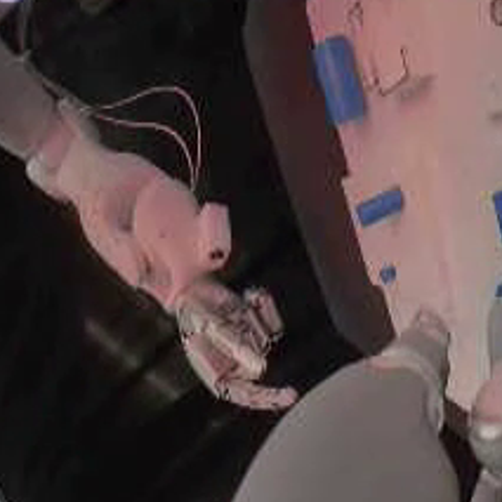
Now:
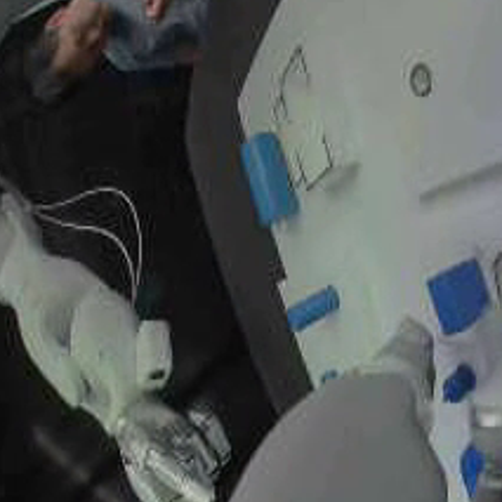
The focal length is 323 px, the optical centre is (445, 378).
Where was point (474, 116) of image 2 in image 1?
out of view
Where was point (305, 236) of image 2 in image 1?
[374, 139]
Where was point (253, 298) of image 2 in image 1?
[314, 192]
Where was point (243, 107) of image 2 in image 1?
[313, 9]
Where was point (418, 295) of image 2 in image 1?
[482, 206]
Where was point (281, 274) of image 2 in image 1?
[346, 172]
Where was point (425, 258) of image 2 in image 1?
[491, 173]
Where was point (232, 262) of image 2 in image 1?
[293, 157]
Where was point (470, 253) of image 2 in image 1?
out of view
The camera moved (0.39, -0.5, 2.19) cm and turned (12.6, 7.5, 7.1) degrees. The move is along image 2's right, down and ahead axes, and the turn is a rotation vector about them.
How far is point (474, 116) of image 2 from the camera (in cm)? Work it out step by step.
Match in image 1: out of view, so can't triangulate
Depth by eye ≈ 11.5 cm
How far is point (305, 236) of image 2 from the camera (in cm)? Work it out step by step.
Match in image 1: (374, 139)
Lens distortion: too large to triangulate
Depth by eye ≈ 24.8 cm
